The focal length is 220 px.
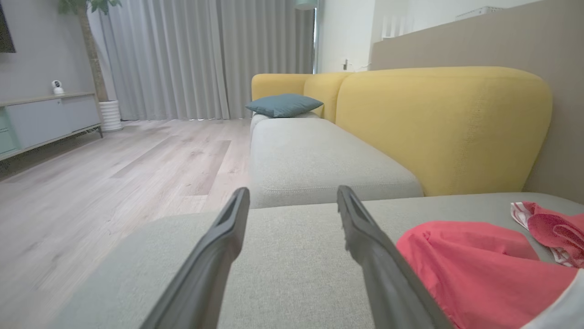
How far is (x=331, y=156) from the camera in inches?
31.74

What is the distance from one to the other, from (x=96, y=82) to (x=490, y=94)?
11.962ft

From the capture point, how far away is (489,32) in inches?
32.14

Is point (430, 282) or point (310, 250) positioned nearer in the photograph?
point (430, 282)

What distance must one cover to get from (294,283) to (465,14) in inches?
62.22

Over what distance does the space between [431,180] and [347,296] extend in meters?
0.619

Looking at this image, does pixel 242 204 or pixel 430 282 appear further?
pixel 430 282

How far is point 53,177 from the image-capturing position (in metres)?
1.470

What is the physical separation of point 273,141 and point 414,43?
40.30 inches

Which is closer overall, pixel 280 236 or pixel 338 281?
pixel 338 281

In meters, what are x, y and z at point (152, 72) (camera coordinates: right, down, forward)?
(-2.082, -1.516, 3.255)

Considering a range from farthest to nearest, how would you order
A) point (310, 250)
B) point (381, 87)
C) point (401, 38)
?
1. point (401, 38)
2. point (381, 87)
3. point (310, 250)

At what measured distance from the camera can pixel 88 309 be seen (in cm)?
27.2

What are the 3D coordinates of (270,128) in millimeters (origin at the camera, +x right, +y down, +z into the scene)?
(-125, -259, 1268)

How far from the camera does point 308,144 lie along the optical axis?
0.943 meters

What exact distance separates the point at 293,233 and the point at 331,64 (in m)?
2.726

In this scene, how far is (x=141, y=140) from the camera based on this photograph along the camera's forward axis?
7.867 ft

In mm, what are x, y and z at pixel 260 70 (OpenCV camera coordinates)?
(-500, -1621, 3461)

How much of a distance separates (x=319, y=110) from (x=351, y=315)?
6.194 feet

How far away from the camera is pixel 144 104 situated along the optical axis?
3399 millimetres

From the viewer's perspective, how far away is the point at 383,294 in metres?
0.061

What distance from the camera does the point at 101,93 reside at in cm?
266.9

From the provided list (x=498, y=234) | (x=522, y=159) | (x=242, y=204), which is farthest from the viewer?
(x=522, y=159)
